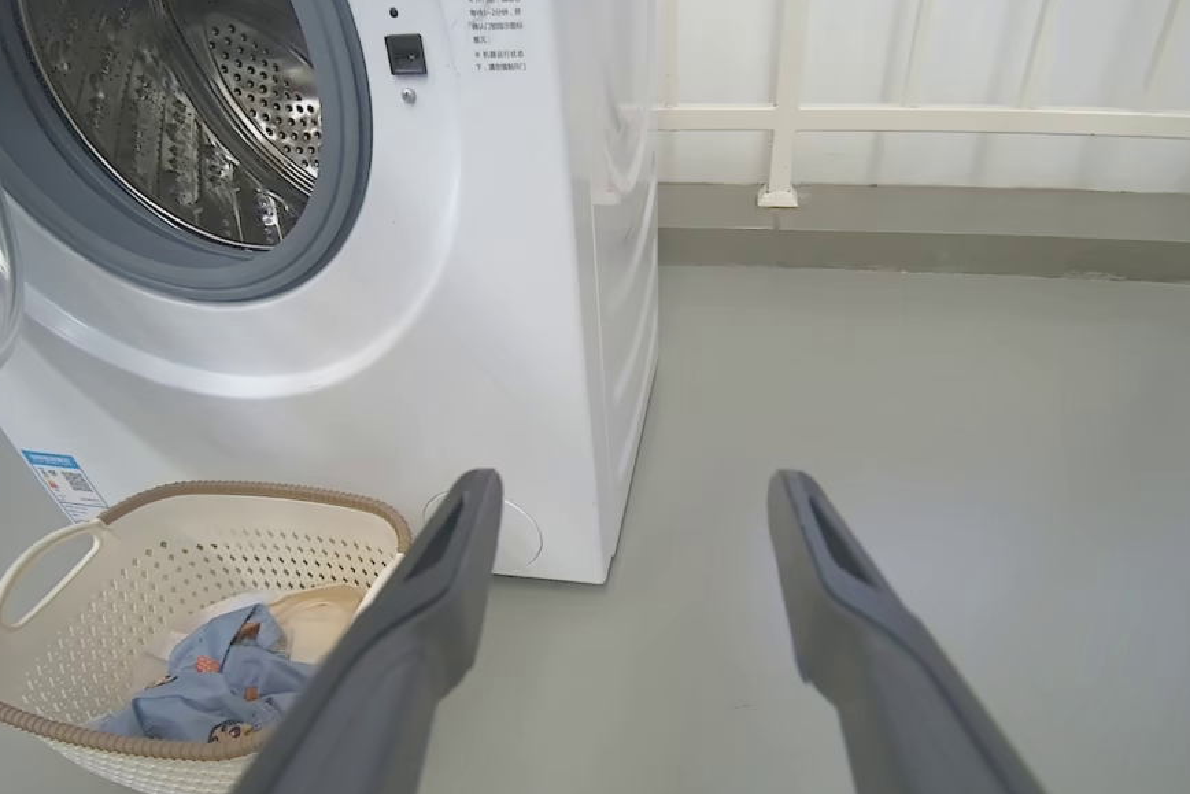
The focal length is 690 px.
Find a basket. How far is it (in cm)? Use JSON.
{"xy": [209, 540], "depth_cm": 59.9}
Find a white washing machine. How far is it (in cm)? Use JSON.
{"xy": [263, 294], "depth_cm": 50.7}
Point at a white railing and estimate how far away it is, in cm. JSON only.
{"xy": [787, 115], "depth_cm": 114.2}
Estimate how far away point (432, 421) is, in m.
0.521
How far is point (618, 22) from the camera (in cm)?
48.9
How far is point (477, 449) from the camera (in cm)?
52.8
